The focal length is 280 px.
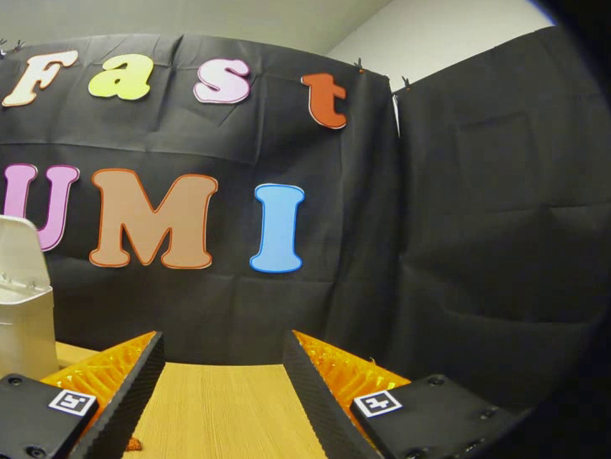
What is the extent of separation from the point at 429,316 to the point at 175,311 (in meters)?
0.837

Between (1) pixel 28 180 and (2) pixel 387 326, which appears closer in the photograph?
(1) pixel 28 180

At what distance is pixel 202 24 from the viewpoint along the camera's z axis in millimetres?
1575

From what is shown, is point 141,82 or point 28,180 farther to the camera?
point 141,82

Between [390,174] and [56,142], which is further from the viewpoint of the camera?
[390,174]

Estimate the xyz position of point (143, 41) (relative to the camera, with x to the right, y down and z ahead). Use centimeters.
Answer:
(-55.0, -86.4, 71.9)

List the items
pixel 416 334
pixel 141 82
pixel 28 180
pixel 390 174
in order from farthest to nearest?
pixel 390 174 → pixel 416 334 → pixel 141 82 → pixel 28 180

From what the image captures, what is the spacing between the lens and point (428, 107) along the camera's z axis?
3.331 feet

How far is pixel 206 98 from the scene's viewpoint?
787mm

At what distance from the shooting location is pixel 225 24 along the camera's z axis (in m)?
1.642

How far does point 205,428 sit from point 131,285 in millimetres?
488

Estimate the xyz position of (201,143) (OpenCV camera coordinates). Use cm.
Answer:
(-29.6, -30.0, 75.6)

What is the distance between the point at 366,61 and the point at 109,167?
1.907 meters

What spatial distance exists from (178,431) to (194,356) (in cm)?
37.0

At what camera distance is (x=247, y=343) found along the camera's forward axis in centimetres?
75.7

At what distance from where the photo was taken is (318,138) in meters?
0.926

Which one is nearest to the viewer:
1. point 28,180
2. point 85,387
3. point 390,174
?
point 85,387

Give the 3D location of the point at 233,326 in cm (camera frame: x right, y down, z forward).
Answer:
(-19.4, 31.9, 74.6)

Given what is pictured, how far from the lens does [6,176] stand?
1.524 ft

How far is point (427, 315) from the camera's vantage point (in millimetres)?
882

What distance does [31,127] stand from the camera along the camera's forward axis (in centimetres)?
52.5

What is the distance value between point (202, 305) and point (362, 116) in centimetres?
96.3

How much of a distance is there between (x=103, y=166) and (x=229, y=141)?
0.398m
